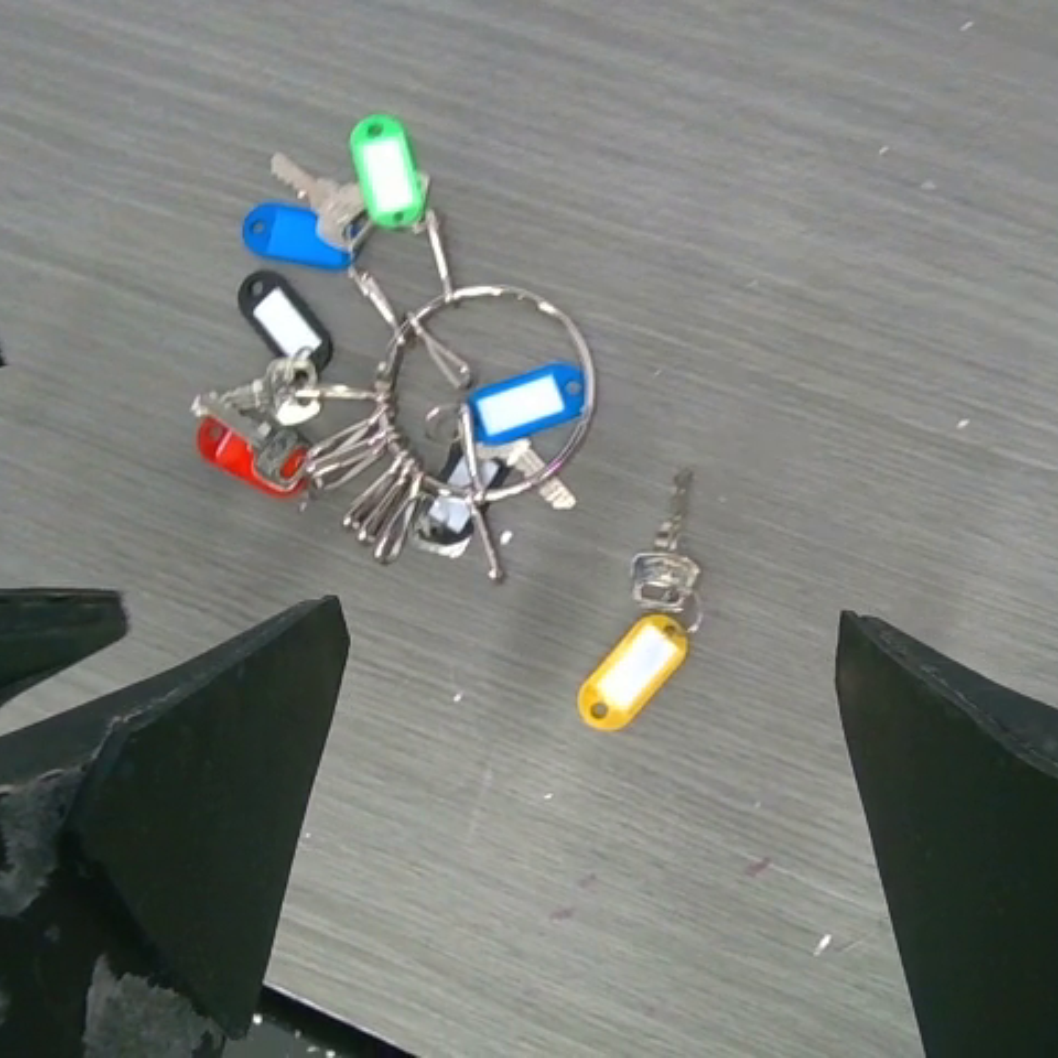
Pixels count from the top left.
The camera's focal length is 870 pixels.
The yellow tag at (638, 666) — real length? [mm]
49
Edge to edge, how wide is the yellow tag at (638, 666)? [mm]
22
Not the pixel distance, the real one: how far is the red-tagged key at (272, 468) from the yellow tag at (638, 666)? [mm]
158
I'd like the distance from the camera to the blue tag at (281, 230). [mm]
337
